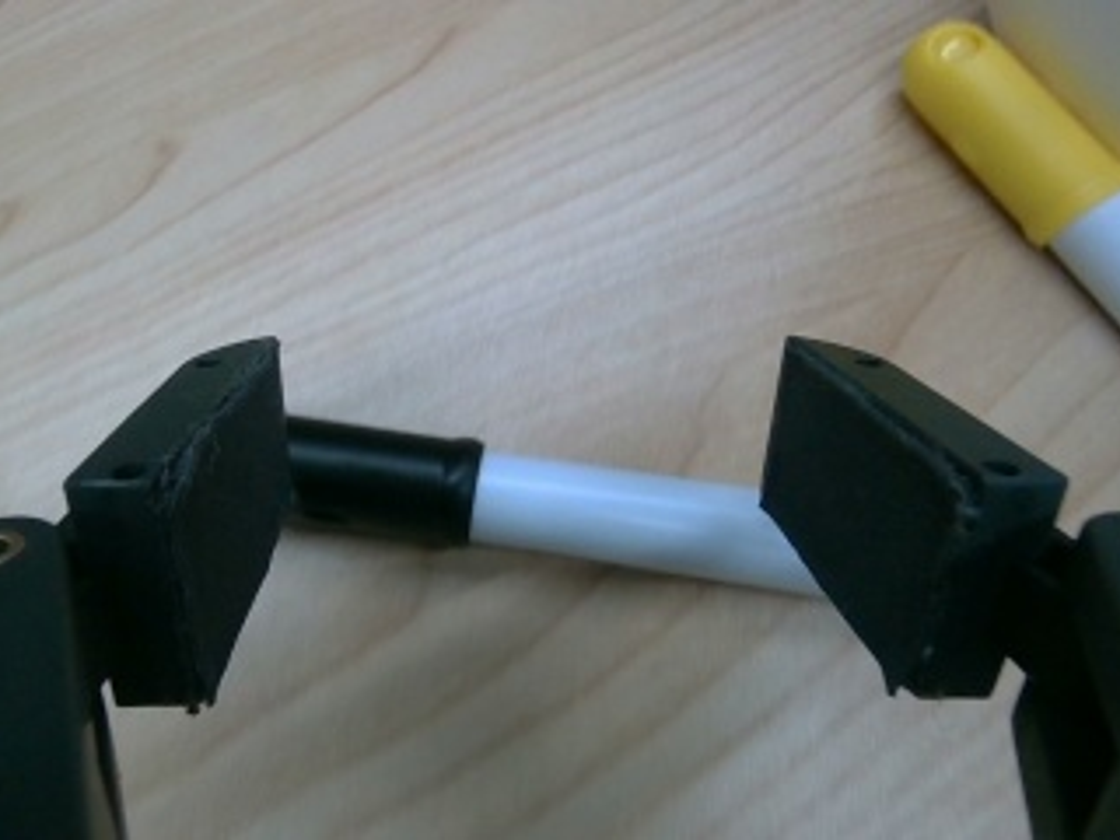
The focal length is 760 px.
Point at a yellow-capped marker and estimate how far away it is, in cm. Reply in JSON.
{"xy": [1020, 141], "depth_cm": 13.6}
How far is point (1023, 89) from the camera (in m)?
0.138
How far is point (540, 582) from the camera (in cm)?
12.4
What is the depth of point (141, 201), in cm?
15.1
